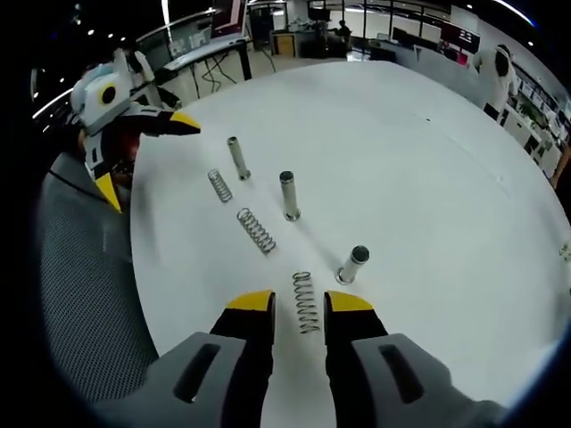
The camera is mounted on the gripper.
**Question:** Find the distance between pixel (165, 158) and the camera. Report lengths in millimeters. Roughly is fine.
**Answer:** 287

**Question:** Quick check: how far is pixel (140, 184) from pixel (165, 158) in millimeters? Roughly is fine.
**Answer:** 69

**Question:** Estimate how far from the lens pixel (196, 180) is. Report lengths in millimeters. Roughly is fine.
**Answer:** 239

